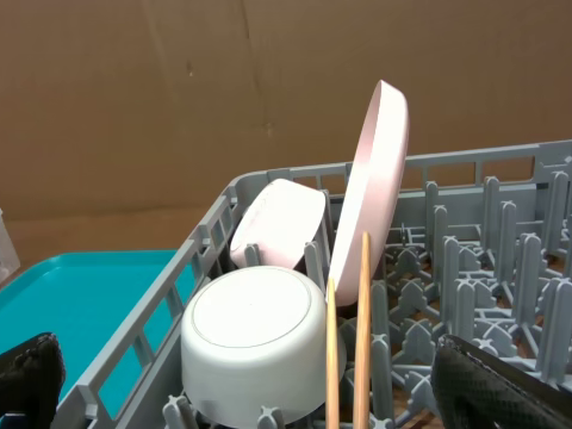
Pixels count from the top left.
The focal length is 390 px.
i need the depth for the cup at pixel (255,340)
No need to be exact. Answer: 9 inches.
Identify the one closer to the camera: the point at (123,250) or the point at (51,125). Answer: The point at (123,250).
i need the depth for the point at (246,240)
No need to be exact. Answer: 15 inches.
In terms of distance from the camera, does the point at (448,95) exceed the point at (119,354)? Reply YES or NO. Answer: YES.
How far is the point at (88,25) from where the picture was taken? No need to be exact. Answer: 23 inches.
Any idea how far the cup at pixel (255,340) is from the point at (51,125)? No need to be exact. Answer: 26 inches.
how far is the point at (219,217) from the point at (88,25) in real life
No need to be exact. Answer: 17 inches.
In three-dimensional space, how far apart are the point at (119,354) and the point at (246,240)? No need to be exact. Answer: 7 inches.
